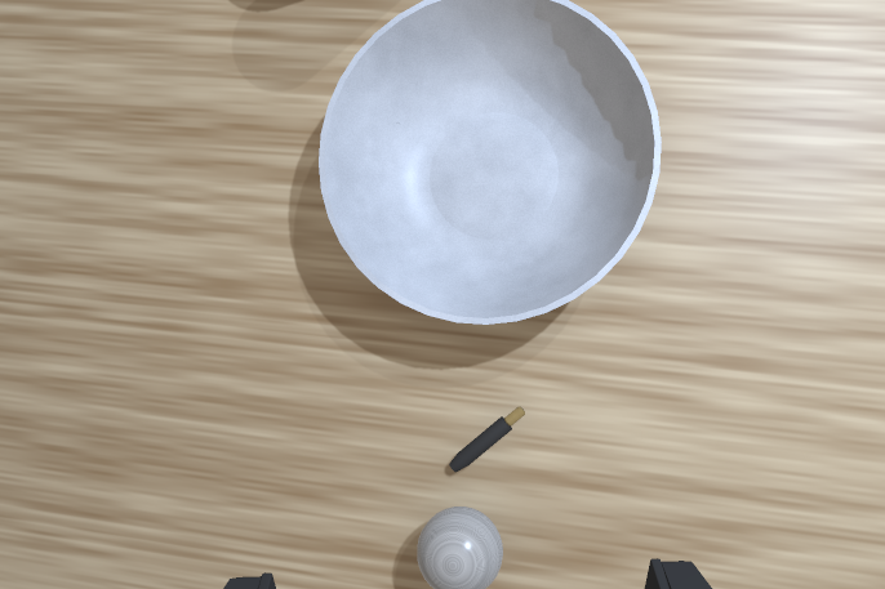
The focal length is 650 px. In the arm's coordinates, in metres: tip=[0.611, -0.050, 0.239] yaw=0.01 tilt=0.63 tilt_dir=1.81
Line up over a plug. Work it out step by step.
Plug: pixel (485, 440)
Spot straight below the gripper: (526, 431)
Offset right in the image ≈ -0.021 m
Offset up in the image ≈ -0.003 m
Image right, in the arm's axes = (cos(yaw), sin(yaw)) = (cos(0.01), sin(0.01)) = (1.000, 0.010)
Image up, in the arm's axes = (-sin(yaw), cos(yaw)) = (-0.010, 1.000)
Move = offset right × image right + offset up × image up = -0.021 × (1.000, 0.010) + (-0.003) × (-0.010, 1.000) = (-0.021, -0.003) m
Goal = tip + move = (0.611, -0.050) + (-0.021, -0.003) = (0.590, -0.053) m
Distance to move = √((-0.021)² + (-0.003)²) = 0.021 m
Lined up before the move (within 0.02 m)? 0.021 ≥ 0.02, so no
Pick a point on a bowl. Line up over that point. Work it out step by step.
Bowl: pixel (489, 156)
Spot straight below the gripper: (526, 431)
Offset right in the image ≈ -0.015 m
Offset up in the image ≈ 0.147 m
Image right, in the arm's axes = (cos(yaw), sin(yaw)) = (cos(0.01), sin(0.01)) = (1.000, 0.010)
Image up, in the arm's axes = (-sin(yaw), cos(yaw)) = (-0.010, 1.000)
Move = offset right × image right + offset up × image up = -0.015 × (1.000, 0.010) + 0.147 × (-0.010, 1.000) = (-0.016, 0.147) m
Goal = tip + move = (0.611, -0.050) + (-0.016, 0.147) = (0.595, 0.097) m
Distance to move = √((-0.016)² + 0.147²) = 0.148 m
Lined up before the move (within 0.02 m)? 0.148 ≥ 0.02, so no
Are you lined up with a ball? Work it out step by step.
Ball: pixel (459, 552)
Spot straight below the gripper: (526, 431)
Offset right in the image ≈ -0.030 m
Offset up in the image ≈ -0.050 m
Image right, in the arm's axes = (cos(yaw), sin(yaw)) = (cos(0.01), sin(0.01)) = (1.000, 0.010)
Image up, in the arm's axes = (-sin(yaw), cos(yaw)) = (-0.010, 1.000)
Move = offset right × image right + offset up × image up = -0.030 × (1.000, 0.010) + (-0.050) × (-0.010, 1.000) = (-0.029, -0.050) m
Goal = tip + move = (0.611, -0.050) + (-0.029, -0.050) = (0.582, -0.100) m
Distance to move = √((-0.029)² + (-0.050)²) = 0.058 m
Lined up (within 0.02 m)? 0.058 ≥ 0.02, so no
